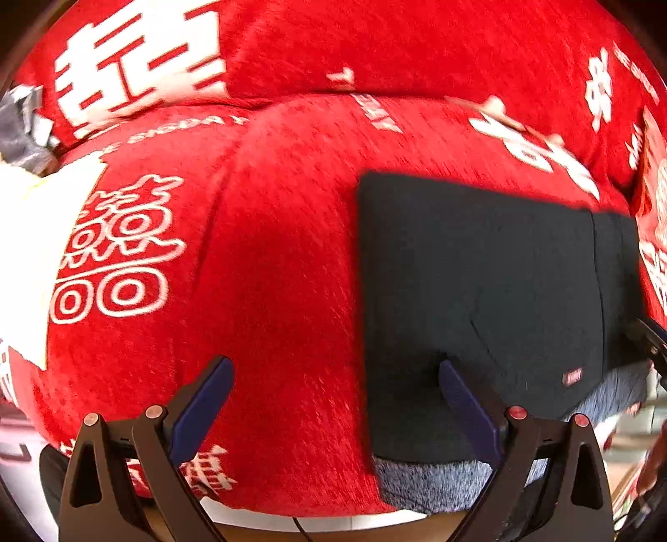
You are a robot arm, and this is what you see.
In this picture, how far from the camera is point 492,171? Give it in centimetres. Digits only. -> 25.6
Point 218,482 is how far from the camera? Give it in centimetres. Digits only. -> 14.0
Point 532,131 — depth? Give it in centimetres. Digits only. -> 33.3
How far is point 532,131 away from point 218,482? Give it in centimetres. Digits only. -> 69.6
